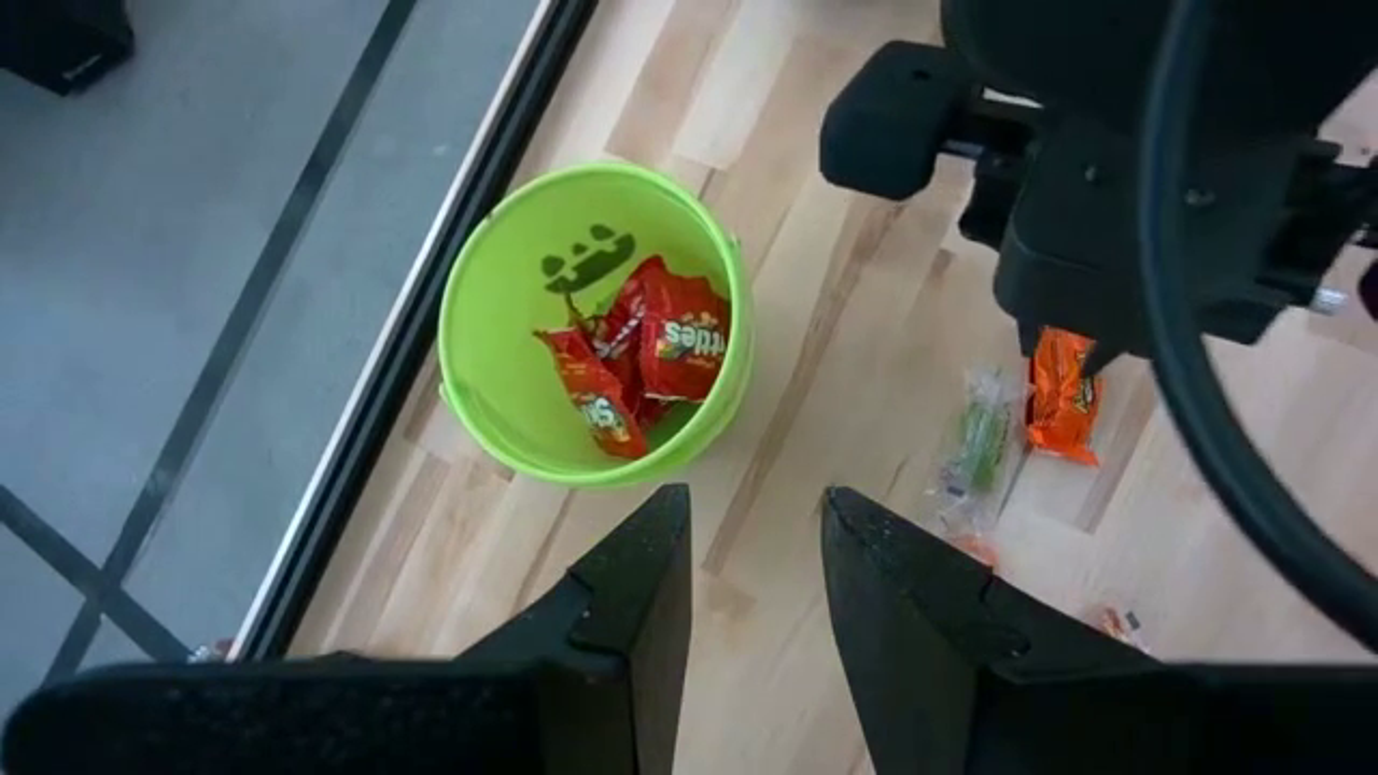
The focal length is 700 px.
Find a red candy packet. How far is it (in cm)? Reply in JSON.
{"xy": [685, 321], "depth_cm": 35.6}
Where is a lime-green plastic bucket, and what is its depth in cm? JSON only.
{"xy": [606, 214], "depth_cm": 36.0}
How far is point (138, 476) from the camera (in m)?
1.614
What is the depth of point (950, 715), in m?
0.065
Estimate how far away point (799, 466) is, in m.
0.393
